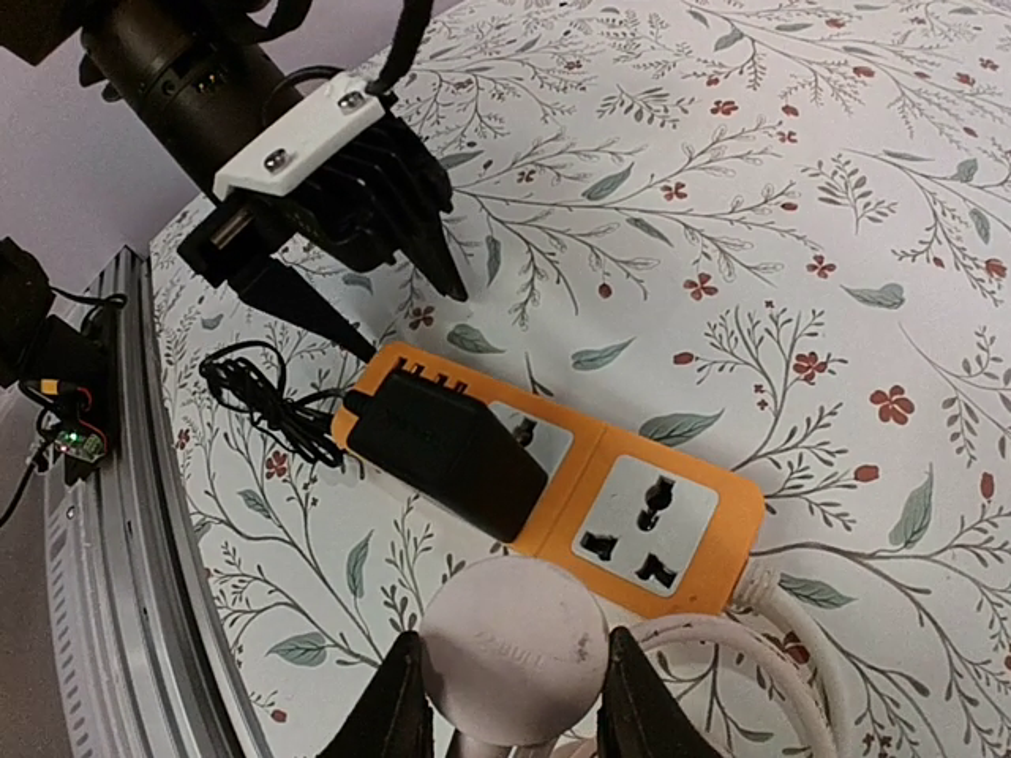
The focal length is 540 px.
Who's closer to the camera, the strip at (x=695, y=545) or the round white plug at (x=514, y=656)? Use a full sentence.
Looking at the strip at (x=695, y=545) and the round white plug at (x=514, y=656), the camera sits closer to the round white plug.
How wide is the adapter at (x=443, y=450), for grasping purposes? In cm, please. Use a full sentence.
To fit around the adapter at (x=443, y=450), the fingers should spread 2.7cm.
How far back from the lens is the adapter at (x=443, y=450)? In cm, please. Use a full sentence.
The estimated depth of the adapter at (x=443, y=450) from the camera is 12.9cm.
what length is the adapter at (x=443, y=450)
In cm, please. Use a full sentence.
The actual length of the adapter at (x=443, y=450) is close to 5.8cm.
